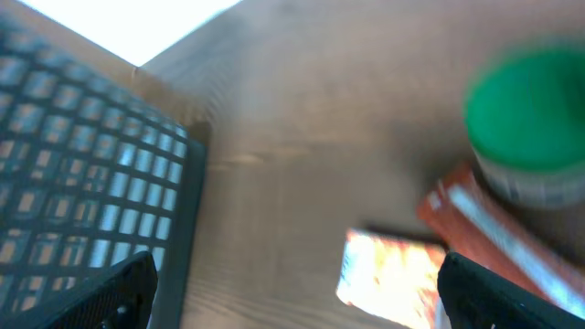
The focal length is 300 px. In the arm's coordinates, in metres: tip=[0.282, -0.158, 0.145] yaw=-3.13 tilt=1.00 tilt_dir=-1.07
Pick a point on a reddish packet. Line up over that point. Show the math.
Reddish packet: at (471, 224)
Going straight down, the gripper lands at: (417, 276)
Gap right in the image ≈ 0.037 m
Gap up in the image ≈ 0.033 m
Image right, in the arm's axes = (cos(yaw), sin(yaw)) = (cos(-3.13), sin(-3.13)) = (-1.000, -0.012)
Image up, in the arm's axes = (-sin(yaw), cos(yaw)) = (0.012, -1.000)
Move = gap right * image right + gap up * image up = 0.037 * (-1.000, -0.012) + 0.033 * (0.012, -1.000) = (-0.037, -0.033) m
New position = tip + move = (0.282, -0.158) + (-0.037, -0.033) = (0.245, -0.191) m
Length of the move = sqrt((-0.037)^2 + (-0.033)^2) = 0.050 m
Lined up already (within 0.02 m)? 0.050 >= 0.02, so no
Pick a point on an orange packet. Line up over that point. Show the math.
Orange packet: at (388, 273)
Going straight down, the gripper lands at: (417, 276)
Gap right in the image ≈ -0.019 m
Gap up in the image ≈ 0.002 m
Image right, in the arm's axes = (cos(yaw), sin(yaw)) = (cos(-3.13), sin(-3.13)) = (-1.000, -0.012)
Image up, in the arm's axes = (-sin(yaw), cos(yaw)) = (0.012, -1.000)
Move = gap right * image right + gap up * image up = -0.019 * (-1.000, -0.012) + 0.002 * (0.012, -1.000) = (0.019, -0.002) m
New position = tip + move = (0.282, -0.158) + (0.019, -0.002) = (0.301, -0.160) m
Length of the move = sqrt(0.019^2 + (-0.002)^2) = 0.019 m
Lined up already (within 0.02 m)? 0.019 < 0.02, so yes
